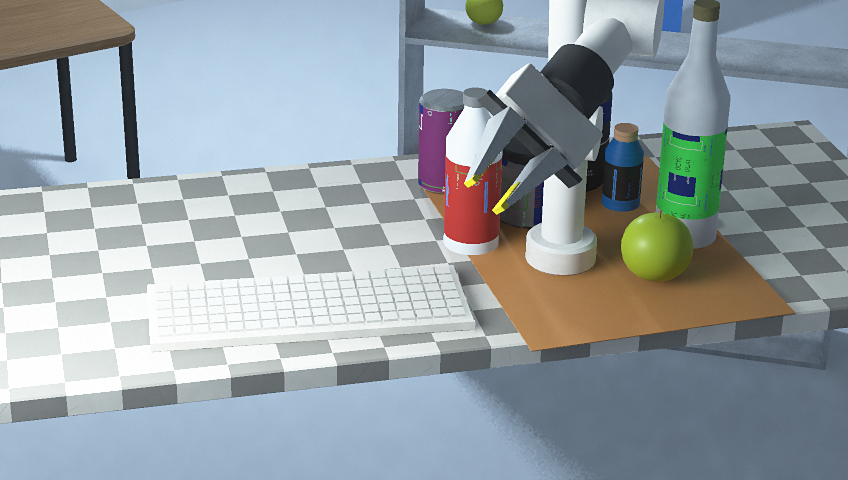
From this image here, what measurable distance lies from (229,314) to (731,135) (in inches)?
32.83

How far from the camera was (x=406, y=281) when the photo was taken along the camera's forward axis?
207.8 centimetres

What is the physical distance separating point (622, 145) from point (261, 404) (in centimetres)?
133.0

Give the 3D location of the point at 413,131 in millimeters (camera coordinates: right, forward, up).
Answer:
(-21, 3577, 215)

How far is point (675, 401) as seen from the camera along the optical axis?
3.411 m

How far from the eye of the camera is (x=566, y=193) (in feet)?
6.863

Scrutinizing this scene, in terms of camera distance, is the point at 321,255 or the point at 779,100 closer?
the point at 321,255

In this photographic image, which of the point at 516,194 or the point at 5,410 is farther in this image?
the point at 5,410

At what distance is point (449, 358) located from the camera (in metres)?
1.980

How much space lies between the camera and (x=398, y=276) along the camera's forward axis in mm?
2088

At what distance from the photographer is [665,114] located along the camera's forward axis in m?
2.145

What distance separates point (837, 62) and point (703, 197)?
1.269 meters

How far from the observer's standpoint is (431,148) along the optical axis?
228.1cm

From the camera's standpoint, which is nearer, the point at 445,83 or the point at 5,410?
the point at 5,410

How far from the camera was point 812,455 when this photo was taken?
3.262m

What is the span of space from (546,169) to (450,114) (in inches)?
22.96

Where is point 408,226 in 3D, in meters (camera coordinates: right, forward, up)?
(-0.019, 2.235, 0.017)
